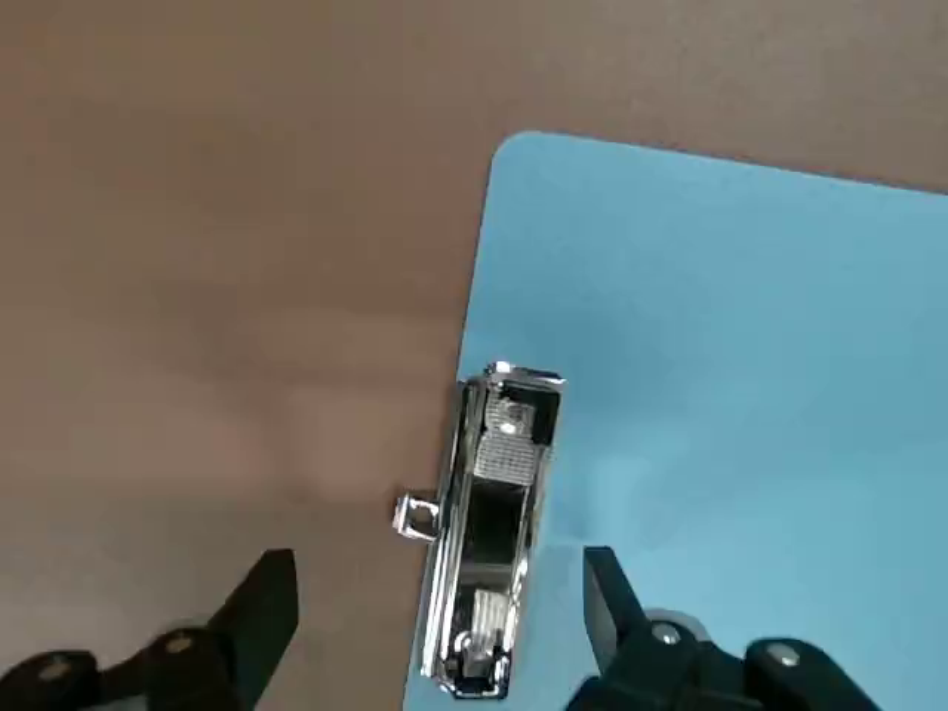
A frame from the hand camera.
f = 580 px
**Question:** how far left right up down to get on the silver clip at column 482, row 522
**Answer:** right: 1.0 centimeters, then up: 1.0 centimeters

